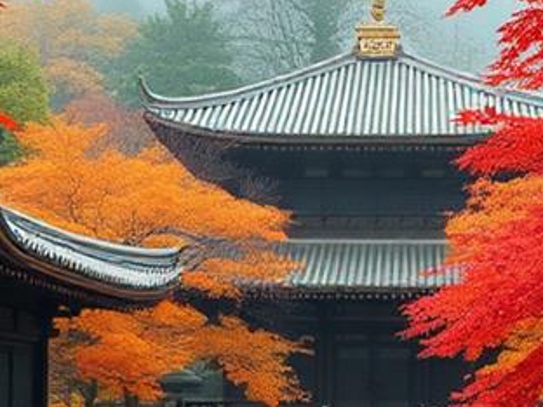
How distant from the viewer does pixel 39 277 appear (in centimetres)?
1494

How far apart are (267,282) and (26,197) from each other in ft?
17.7

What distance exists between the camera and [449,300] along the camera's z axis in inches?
260

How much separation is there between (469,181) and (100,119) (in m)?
17.0

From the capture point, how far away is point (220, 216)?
71.8 ft

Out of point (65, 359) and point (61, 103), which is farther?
point (61, 103)

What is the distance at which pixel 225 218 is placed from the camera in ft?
71.9

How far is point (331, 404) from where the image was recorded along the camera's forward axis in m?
28.0

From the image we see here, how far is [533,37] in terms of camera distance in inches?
198

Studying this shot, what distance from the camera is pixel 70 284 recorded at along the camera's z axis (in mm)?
15643

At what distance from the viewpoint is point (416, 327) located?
746 cm

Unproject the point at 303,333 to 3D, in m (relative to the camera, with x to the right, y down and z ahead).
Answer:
(0.80, 3.18, 28.29)

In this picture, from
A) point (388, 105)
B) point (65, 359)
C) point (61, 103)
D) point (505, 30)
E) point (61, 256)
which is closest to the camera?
point (505, 30)

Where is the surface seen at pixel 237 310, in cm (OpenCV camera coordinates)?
(-79, 255, 2756)

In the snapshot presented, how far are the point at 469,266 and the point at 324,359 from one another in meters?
21.2

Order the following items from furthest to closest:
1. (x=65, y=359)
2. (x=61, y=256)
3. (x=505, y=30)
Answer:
(x=65, y=359) > (x=61, y=256) > (x=505, y=30)

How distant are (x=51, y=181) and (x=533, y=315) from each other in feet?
54.3

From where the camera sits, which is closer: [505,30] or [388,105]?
[505,30]

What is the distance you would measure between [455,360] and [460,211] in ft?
12.3

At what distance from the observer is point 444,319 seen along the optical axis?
7154 mm

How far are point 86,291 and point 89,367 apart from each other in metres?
4.05

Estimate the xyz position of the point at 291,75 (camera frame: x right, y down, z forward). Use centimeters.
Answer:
(61, -364, 3363)
